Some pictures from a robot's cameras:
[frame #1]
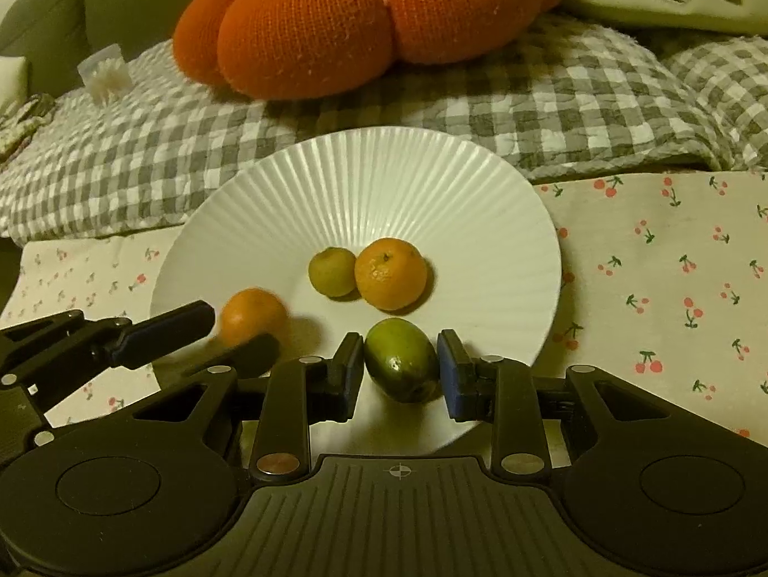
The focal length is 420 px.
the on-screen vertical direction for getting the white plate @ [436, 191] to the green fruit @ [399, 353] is down
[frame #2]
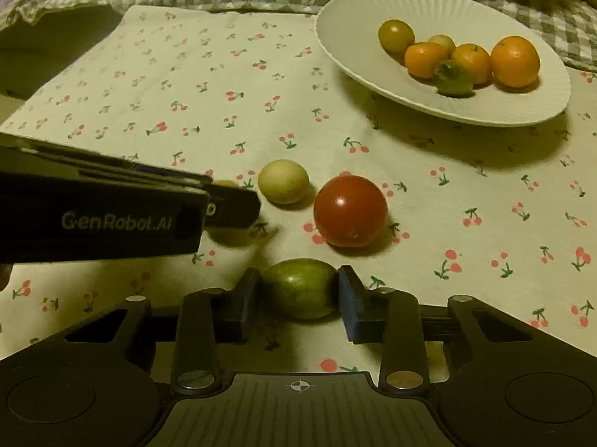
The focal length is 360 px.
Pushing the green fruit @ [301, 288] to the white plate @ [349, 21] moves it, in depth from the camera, farther
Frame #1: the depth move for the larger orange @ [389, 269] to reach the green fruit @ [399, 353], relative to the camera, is closer
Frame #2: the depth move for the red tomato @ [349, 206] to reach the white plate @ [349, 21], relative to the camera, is farther
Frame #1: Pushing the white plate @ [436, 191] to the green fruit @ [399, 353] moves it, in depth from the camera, closer
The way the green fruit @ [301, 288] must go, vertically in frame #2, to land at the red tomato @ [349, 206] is up.
